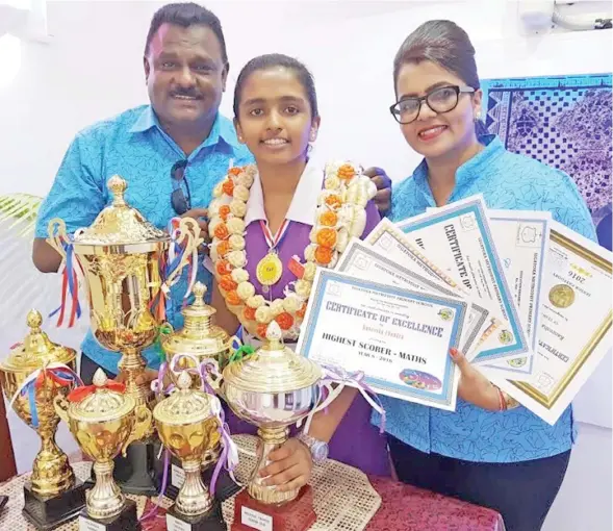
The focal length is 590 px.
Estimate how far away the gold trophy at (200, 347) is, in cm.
96.1
